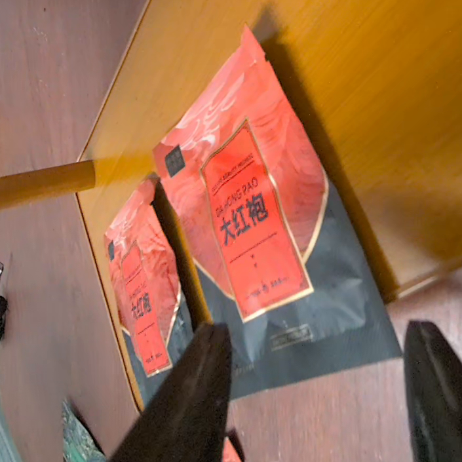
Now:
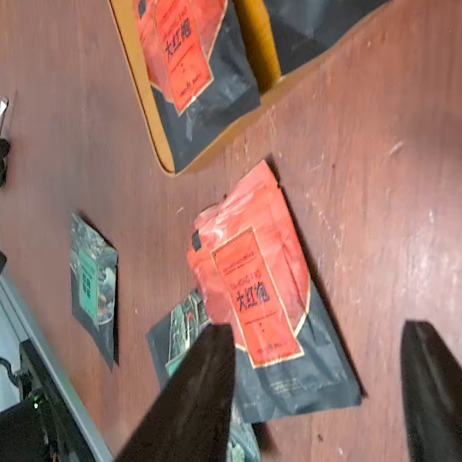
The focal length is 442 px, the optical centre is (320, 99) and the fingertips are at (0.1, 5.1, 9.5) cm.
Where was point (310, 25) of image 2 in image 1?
[250, 356]
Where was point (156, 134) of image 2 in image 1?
[129, 372]
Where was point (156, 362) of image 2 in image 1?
out of view
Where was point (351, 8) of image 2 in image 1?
[284, 365]
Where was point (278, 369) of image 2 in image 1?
out of view
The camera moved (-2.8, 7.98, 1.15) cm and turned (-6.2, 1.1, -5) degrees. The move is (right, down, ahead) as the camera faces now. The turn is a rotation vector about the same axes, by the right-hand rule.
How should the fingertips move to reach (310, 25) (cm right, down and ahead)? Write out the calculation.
In image 1: (250, 356)
Lens distortion: small, but non-square pixels can throw off triangulation
Depth by eye ~ 13.5 cm
Right of the camera ~ -0.3 cm
Down from the camera ~ -2.1 cm
Offset = (right, down, depth) - fingertips = (-0.3, -2.1, 13.5) - (0.1, 5.1, 9.5) = (-0.4, -7.2, 4.0) cm
Is that point where the fingertips would close? no
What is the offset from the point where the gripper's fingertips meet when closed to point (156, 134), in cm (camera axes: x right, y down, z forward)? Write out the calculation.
In image 1: (129, 372)
Lens distortion: small, but non-square pixels can throw off triangulation
Depth by eye ~ 22.5 cm
Right of the camera = (x - centre x) * depth / focal length = (156 - 320) * 22.5 / 442 = -8.3 cm
Down from the camera = (y - centre y) * depth / focal length = (134 - 99) * 22.5 / 442 = 1.8 cm
Offset = (right, down, depth) - fingertips = (-8.3, 1.8, 22.5) - (0.1, 5.1, 9.5) = (-8.4, -3.3, 13.0) cm
Is that point where the fingertips would close? no
